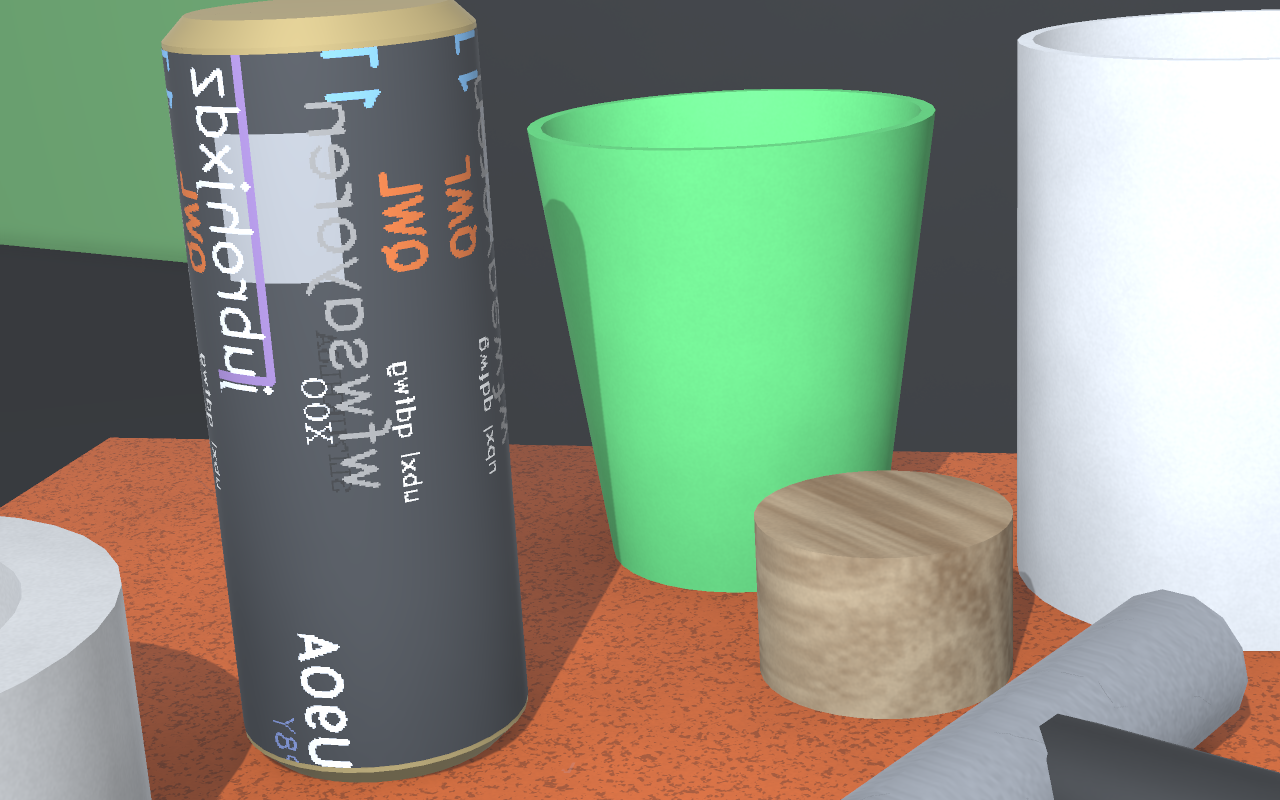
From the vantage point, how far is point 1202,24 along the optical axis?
1.403ft

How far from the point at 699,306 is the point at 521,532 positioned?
9.6 cm

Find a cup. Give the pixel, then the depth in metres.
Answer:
(732, 302), 0.392 metres

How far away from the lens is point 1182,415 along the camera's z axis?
36.8cm

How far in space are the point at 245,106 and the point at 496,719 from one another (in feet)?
0.387

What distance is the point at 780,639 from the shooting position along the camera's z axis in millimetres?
365

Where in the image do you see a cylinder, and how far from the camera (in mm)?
(885, 593), 350 mm

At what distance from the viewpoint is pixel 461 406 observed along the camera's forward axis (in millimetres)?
330

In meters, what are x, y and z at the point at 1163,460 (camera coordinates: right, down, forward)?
(0.101, 0.012, 0.373)

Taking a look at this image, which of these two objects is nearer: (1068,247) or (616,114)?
(1068,247)

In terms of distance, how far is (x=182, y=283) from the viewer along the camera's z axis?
3.780m

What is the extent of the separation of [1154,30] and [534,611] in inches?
7.35

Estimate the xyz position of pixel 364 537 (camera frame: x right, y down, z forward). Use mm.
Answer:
(-47, 23, 327)

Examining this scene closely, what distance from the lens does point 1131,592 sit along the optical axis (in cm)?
38.4

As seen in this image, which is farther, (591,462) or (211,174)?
(591,462)

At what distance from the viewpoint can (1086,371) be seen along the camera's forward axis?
0.380m

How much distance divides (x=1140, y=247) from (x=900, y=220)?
57mm

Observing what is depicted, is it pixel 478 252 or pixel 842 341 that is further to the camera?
pixel 842 341

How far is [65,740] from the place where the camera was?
28.5 cm
